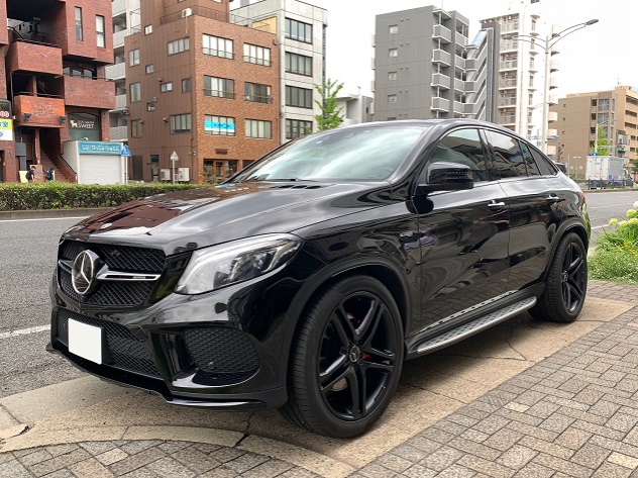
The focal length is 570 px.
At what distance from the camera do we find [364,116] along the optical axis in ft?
229

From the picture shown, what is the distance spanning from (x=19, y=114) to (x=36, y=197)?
17007mm

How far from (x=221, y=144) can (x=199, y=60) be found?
6.71 meters

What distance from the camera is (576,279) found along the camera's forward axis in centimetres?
479

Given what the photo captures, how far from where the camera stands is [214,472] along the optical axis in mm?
2352

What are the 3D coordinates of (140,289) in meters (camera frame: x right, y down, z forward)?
(-0.74, 0.21, 2.37)

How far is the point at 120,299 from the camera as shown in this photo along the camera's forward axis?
7.98 feet

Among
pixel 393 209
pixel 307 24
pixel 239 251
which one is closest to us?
pixel 239 251

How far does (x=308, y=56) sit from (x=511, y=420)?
53.0 meters

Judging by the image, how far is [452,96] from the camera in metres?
69.0

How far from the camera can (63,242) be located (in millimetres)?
2875

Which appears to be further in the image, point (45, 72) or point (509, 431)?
point (45, 72)

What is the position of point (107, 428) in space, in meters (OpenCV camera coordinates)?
(-1.03, 0.93, 2.77)

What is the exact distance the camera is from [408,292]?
9.46 ft

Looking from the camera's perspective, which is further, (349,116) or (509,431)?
(349,116)

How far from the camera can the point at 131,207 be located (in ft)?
9.83

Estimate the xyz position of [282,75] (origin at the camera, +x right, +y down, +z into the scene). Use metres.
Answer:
(-3.30, -14.63, 50.69)

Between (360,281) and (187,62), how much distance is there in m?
46.4

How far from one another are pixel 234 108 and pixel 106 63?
12.7 m

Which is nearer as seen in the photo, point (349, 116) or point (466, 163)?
point (466, 163)

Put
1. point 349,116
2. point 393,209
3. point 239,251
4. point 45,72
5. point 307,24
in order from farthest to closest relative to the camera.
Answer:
point 349,116
point 307,24
point 45,72
point 393,209
point 239,251

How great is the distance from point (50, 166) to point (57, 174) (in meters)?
0.69

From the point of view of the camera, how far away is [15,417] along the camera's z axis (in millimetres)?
2949
